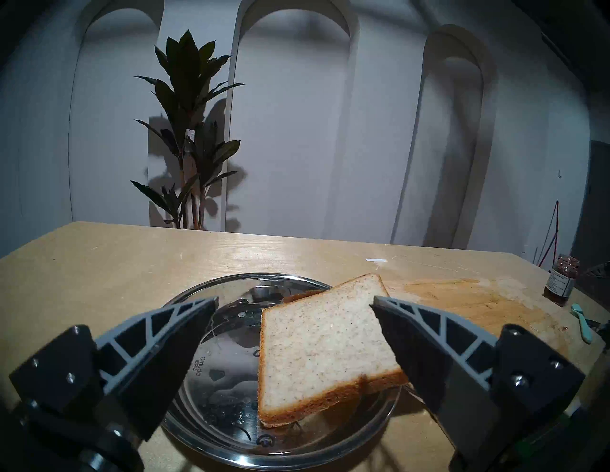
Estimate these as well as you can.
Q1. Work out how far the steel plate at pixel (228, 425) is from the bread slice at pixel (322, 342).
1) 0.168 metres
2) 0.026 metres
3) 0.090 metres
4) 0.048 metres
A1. 3)

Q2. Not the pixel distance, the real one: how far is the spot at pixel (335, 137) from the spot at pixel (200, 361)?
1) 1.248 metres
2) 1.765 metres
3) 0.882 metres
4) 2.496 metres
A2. 2)

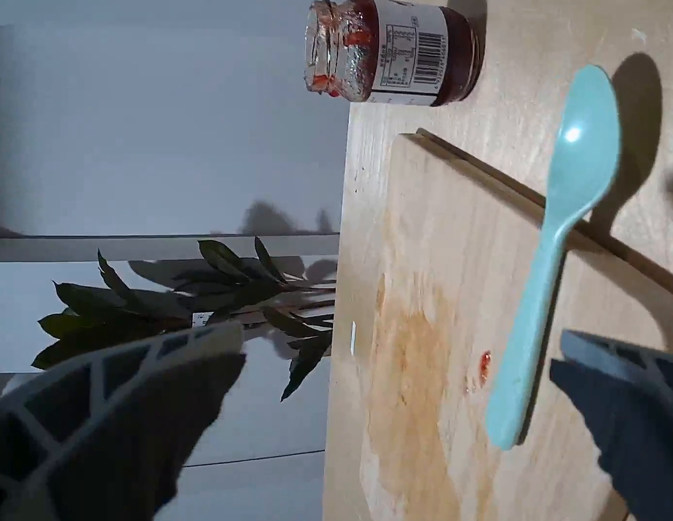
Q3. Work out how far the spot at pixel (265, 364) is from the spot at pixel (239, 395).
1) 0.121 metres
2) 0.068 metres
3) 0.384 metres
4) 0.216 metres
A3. 4)

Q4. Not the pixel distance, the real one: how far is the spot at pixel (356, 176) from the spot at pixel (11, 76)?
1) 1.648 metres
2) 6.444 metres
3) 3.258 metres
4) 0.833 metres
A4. 1)

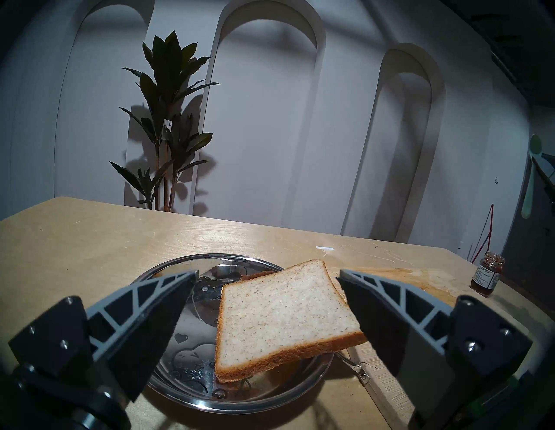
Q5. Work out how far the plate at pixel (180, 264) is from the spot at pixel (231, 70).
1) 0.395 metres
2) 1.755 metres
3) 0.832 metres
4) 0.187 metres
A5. 2)

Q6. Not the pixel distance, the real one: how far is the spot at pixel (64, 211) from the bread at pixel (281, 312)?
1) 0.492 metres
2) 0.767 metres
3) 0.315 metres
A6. 1)

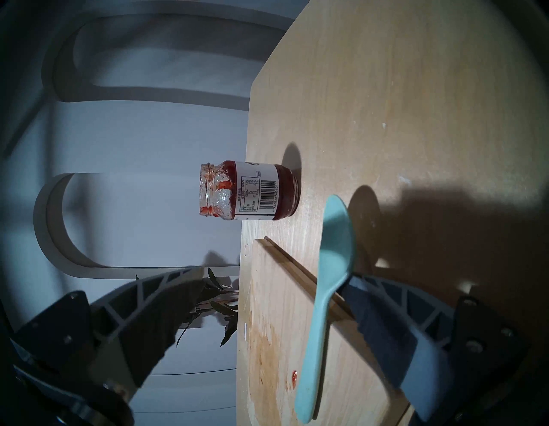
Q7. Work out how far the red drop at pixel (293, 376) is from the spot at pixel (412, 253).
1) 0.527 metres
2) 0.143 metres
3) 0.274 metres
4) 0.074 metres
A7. 2)

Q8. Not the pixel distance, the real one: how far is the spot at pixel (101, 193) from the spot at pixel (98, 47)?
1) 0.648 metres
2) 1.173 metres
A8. 2)

